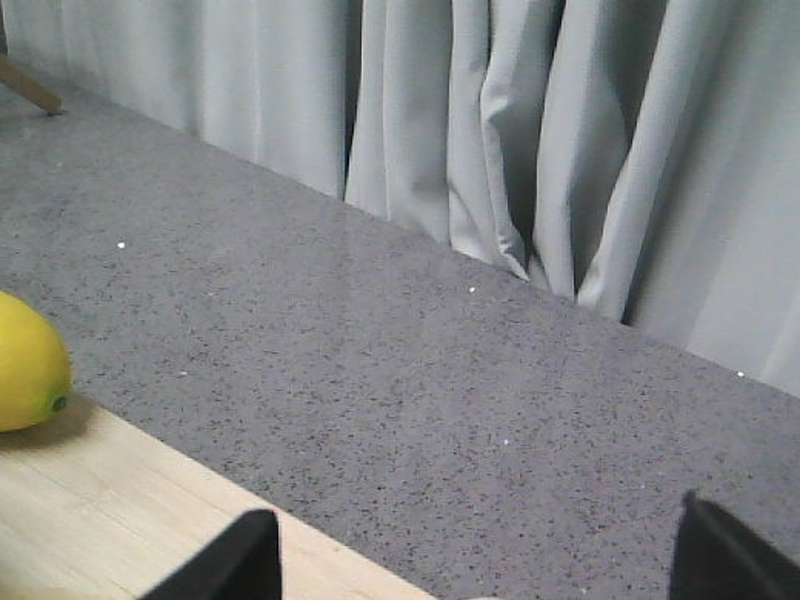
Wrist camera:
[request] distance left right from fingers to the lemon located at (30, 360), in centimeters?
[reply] 20.8cm to the left.
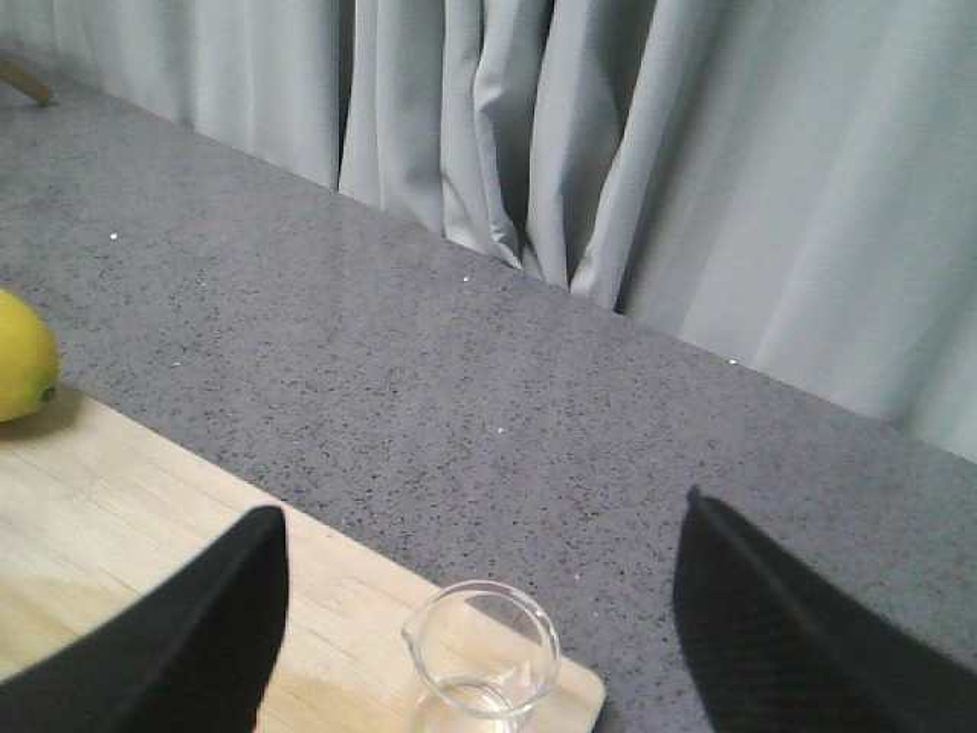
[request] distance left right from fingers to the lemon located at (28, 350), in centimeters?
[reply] 21.3cm to the left.
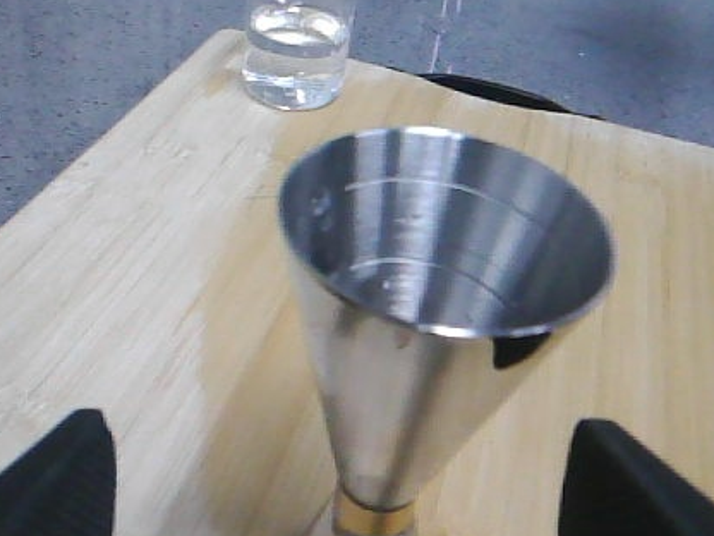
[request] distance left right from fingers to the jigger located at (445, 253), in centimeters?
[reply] 1.7cm to the right.
